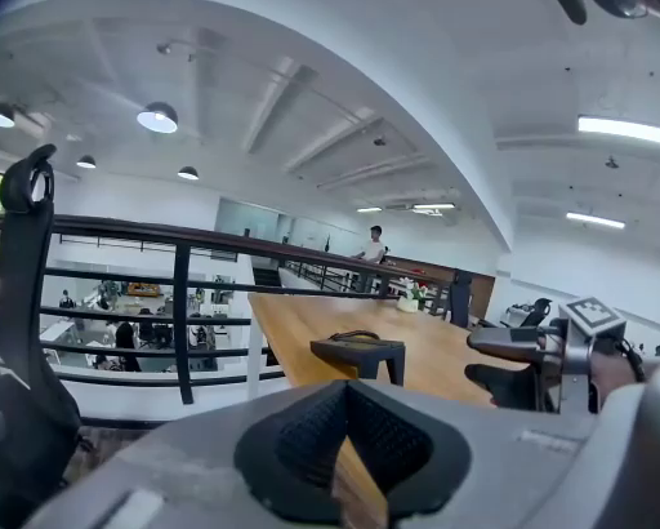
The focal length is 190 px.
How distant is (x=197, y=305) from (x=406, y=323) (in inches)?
212.91

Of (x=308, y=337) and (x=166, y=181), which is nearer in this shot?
(x=308, y=337)

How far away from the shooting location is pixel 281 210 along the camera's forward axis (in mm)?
5953

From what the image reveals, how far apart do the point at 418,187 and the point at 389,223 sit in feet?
5.214

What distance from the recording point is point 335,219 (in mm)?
6482

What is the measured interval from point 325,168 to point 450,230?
3.818 meters

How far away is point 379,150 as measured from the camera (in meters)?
3.752

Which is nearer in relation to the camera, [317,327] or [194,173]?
[317,327]

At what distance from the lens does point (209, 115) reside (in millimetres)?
3371

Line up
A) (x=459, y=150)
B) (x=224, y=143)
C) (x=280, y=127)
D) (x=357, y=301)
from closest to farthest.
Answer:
(x=357, y=301) → (x=459, y=150) → (x=280, y=127) → (x=224, y=143)

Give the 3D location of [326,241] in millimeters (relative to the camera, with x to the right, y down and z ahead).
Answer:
(-106, -733, 6302)

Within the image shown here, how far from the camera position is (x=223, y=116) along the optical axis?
348.5 cm

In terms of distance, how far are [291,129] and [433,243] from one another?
4.528m

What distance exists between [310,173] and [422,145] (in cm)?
486.0

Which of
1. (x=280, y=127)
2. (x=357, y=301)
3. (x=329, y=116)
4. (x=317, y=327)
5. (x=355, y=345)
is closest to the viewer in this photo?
(x=355, y=345)

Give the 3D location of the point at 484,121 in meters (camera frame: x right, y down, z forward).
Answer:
(1.989, -1.933, 1.850)

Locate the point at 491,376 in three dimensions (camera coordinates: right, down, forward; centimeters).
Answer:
(20.9, 14.2, 18.3)

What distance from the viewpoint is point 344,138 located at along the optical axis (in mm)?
3696

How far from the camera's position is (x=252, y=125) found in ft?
12.605

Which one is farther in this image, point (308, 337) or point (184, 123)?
point (184, 123)

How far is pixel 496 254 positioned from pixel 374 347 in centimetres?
527.2

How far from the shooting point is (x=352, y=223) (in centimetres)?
654.4

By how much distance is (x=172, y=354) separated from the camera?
0.727 metres
